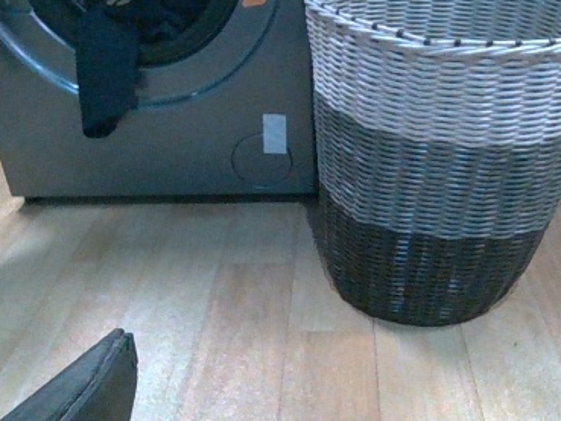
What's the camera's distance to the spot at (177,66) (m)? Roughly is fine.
1.01
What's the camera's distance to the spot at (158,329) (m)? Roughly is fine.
0.91
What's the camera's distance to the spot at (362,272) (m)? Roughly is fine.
0.86
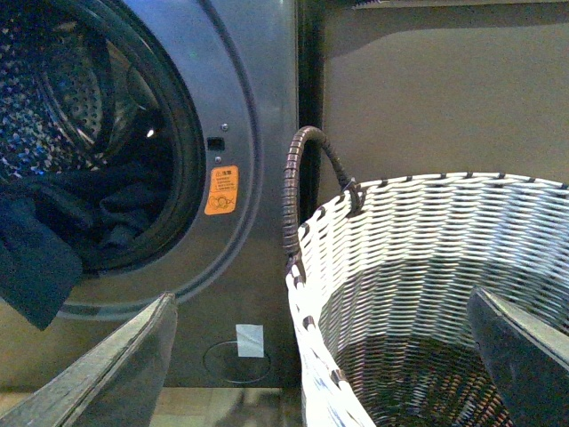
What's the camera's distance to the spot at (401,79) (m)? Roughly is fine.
0.37
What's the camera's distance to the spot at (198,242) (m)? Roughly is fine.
0.45
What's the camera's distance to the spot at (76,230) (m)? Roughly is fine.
0.50
